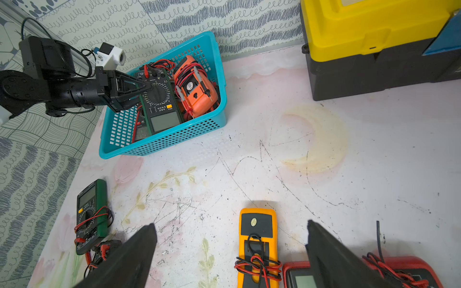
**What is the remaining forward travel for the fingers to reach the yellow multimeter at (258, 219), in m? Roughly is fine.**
Around 0.14 metres to go.

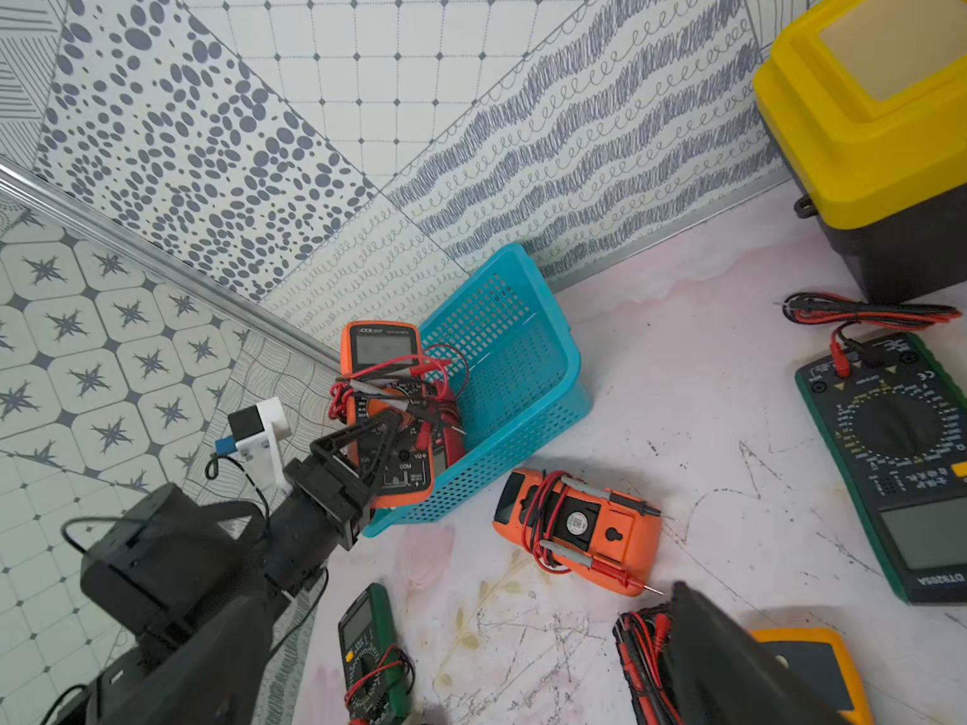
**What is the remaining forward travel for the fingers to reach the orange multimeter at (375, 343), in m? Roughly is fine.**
Around 0.33 metres to go.

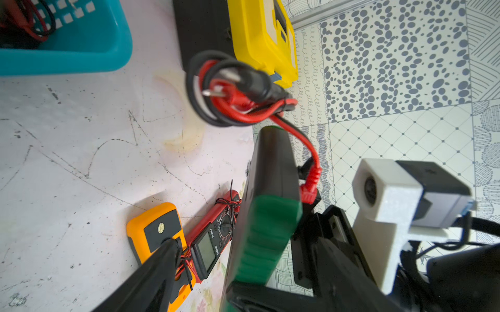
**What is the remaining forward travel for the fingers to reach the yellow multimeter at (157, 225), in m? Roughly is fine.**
Around 0.12 metres to go.

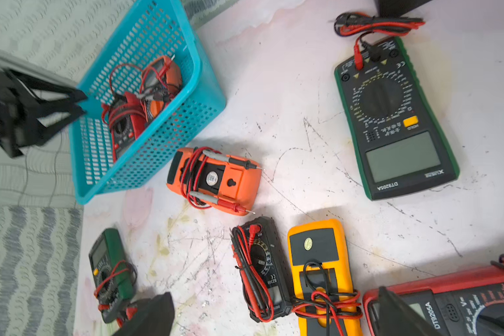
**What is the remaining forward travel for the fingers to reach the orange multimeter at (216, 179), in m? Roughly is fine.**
Around 0.24 metres to go.

